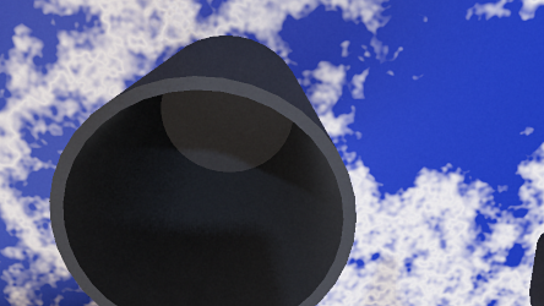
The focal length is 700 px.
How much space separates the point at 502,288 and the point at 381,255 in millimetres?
48

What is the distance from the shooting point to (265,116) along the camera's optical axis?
0.741ft

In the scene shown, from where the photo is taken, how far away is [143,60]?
8.79 inches

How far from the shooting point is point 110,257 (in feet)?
0.581

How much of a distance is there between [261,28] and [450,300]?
123 millimetres

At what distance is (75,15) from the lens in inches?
8.57

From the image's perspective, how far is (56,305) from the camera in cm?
26.1

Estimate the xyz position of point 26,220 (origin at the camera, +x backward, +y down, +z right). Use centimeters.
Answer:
(-24.7, 2.3, -8.5)

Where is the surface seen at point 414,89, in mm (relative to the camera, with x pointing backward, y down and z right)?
(-226, -20, 46)

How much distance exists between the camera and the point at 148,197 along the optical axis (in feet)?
0.668

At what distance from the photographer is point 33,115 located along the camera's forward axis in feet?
0.759

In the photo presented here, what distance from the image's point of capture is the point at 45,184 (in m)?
0.241
